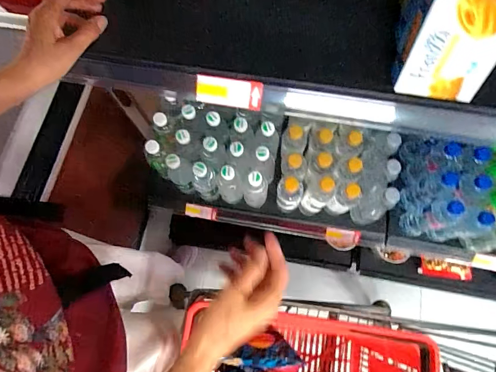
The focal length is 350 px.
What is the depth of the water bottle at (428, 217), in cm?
89.7
